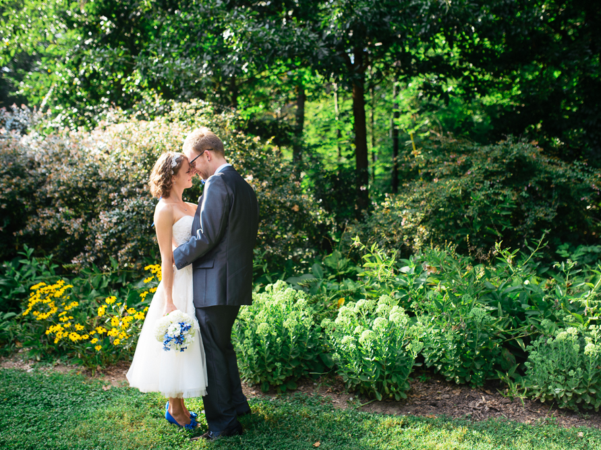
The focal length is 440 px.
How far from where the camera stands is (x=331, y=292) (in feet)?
14.9

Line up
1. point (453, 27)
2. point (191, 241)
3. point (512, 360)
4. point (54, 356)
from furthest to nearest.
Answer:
point (453, 27), point (54, 356), point (512, 360), point (191, 241)

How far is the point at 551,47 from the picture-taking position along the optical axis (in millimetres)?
7686

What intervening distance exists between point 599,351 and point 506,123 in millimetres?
6432

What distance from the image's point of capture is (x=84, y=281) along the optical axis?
5.25 meters

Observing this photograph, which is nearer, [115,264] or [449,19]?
[115,264]

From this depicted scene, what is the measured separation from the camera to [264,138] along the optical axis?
10270 mm

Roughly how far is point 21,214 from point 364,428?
18.7ft

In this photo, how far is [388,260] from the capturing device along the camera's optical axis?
444cm

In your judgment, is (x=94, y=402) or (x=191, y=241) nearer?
(x=191, y=241)

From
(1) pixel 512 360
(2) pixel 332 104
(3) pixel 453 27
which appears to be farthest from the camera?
(2) pixel 332 104

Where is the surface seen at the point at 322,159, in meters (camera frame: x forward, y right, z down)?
(9.26, 0.46, -1.39)

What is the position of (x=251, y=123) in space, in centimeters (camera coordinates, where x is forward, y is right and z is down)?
(1017, -114, -235)

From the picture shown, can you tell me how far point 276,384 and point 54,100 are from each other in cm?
916

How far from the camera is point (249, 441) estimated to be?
2863mm

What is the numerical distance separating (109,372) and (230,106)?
258 inches

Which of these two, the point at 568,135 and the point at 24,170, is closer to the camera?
the point at 24,170

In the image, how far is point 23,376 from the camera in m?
4.05

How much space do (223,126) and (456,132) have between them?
4745 mm

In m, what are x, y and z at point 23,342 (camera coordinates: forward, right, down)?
(4.58, -2.86, 1.21)

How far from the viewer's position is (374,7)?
21.5 ft

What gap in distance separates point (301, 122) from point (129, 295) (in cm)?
736

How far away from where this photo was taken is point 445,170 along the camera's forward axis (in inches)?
227
